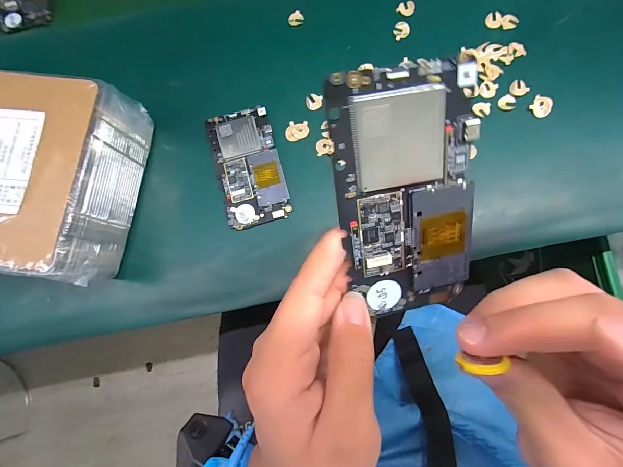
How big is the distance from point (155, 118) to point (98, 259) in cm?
16.2

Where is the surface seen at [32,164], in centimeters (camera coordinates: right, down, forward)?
(-23.2, -5.7, 27.1)

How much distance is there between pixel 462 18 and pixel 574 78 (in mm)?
134

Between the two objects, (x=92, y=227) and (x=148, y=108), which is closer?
(x=92, y=227)

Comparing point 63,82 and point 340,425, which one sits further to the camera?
point 63,82

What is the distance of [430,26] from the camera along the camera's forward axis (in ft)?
1.126

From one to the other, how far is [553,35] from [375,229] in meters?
0.367

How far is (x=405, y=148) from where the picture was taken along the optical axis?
13.7 centimetres

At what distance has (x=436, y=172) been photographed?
0.143 metres

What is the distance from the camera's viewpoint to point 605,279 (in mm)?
419

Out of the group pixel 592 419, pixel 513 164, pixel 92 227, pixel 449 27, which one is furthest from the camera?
pixel 449 27

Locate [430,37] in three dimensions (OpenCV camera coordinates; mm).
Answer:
(133, -217, 342)

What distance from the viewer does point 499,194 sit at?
12.13 inches

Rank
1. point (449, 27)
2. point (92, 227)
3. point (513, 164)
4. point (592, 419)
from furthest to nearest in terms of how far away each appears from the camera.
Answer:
point (449, 27)
point (513, 164)
point (92, 227)
point (592, 419)

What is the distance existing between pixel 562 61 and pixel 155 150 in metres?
0.449

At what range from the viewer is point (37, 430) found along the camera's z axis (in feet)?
3.261

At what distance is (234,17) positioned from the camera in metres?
0.373

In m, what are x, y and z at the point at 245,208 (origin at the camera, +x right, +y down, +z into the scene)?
(-0.067, -0.026, 0.322)

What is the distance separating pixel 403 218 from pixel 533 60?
31.6cm

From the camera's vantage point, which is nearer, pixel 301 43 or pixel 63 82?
pixel 63 82

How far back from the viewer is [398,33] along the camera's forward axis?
347 millimetres

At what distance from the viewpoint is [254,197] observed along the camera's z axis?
322mm

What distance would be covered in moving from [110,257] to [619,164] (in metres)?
0.516
